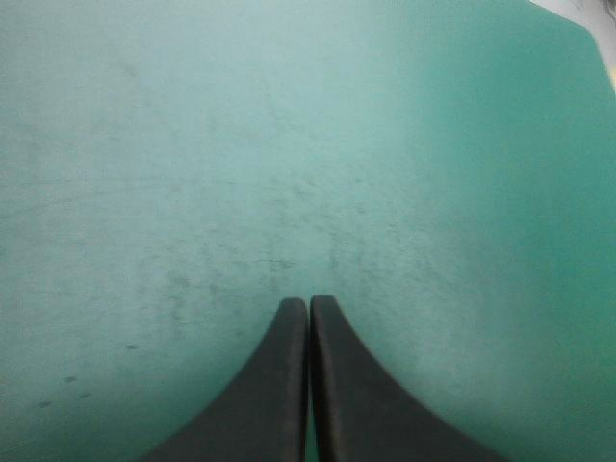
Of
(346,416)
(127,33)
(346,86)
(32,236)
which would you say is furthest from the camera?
(346,86)

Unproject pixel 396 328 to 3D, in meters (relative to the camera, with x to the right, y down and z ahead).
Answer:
(0.068, 0.090, 0.352)

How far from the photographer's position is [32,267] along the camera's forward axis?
0.777 feet

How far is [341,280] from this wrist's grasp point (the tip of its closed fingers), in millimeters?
222

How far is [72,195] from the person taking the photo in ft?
0.850

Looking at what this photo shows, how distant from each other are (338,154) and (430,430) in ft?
1.063

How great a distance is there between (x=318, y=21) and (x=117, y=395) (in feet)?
1.084

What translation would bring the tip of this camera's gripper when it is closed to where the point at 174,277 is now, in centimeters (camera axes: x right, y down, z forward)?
(-7.6, 0.9, 15.4)

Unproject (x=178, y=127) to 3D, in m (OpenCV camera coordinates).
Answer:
(-0.081, -0.052, 0.309)

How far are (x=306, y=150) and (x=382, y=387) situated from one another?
11.60 inches

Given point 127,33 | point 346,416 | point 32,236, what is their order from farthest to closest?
point 127,33
point 32,236
point 346,416

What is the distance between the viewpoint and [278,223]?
32.6 centimetres

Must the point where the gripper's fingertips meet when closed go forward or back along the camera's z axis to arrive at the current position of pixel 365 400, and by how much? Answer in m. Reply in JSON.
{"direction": "back", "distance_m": 0.047}

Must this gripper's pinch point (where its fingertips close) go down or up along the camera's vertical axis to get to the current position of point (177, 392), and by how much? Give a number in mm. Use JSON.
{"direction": "down", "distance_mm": 67}

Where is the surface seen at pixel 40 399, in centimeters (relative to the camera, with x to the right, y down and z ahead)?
(-12.0, 8.8, 21.9)

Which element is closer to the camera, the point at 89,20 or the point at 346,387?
the point at 346,387

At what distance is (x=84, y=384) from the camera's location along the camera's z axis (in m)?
0.232

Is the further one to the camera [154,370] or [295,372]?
[154,370]

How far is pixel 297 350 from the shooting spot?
9.1cm

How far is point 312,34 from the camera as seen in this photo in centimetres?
41.0

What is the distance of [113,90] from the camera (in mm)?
293

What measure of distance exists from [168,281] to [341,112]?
0.205 metres

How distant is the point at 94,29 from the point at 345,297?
0.787ft

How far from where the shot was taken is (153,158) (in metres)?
0.292

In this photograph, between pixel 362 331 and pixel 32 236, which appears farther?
pixel 362 331

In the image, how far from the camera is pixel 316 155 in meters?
0.366
